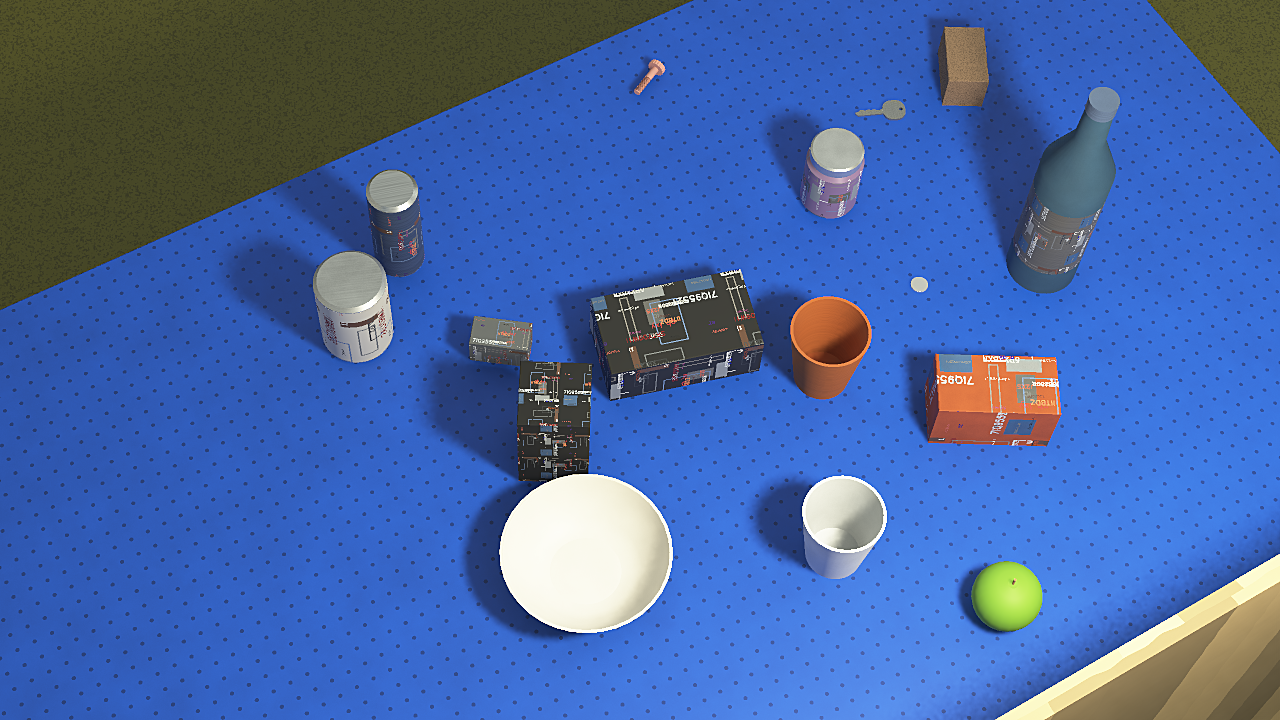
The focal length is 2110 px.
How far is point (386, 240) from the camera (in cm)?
218.0
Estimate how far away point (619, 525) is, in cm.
210.0
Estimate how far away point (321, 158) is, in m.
3.112
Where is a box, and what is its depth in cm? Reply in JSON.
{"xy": [500, 341], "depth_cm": 217.1}
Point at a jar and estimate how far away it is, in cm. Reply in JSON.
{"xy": [832, 173], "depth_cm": 222.5}
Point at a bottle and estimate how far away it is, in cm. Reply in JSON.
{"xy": [1065, 200], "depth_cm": 211.2}
